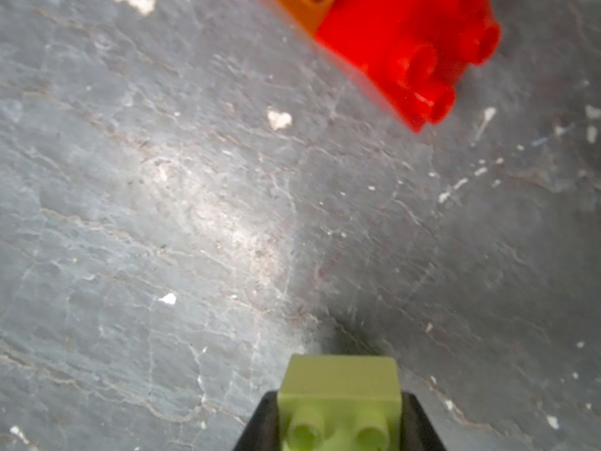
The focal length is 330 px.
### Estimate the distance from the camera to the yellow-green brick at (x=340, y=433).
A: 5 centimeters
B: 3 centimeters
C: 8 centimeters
C

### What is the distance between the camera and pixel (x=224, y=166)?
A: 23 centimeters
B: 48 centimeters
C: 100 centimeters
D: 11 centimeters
D

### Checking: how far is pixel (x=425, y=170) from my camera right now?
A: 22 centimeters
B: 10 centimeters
B

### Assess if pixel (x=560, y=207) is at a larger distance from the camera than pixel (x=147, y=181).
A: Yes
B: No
B

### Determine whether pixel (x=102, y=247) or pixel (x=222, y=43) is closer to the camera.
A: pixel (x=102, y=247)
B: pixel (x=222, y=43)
B

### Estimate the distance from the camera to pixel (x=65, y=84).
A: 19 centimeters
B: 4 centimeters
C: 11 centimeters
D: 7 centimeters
C

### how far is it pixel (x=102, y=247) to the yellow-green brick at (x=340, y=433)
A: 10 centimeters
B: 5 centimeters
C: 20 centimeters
A

